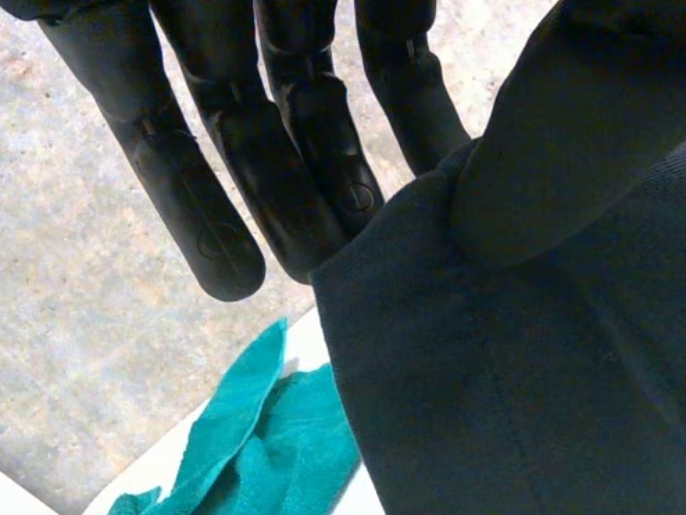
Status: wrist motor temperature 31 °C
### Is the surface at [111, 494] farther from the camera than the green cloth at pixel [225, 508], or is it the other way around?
the surface at [111, 494]

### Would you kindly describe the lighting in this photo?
Bright background, with dark, shadowy foreground

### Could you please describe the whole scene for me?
A black robotic hand with several jointed fingers reaches in from the top, with dark fabric held against its thumb on the right. Below it, a teal cloth lies on a white surface. A mottled grey floor fills much of the background.

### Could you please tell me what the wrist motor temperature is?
31 °C

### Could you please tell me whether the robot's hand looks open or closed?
Partly closed, pinching dark fabric

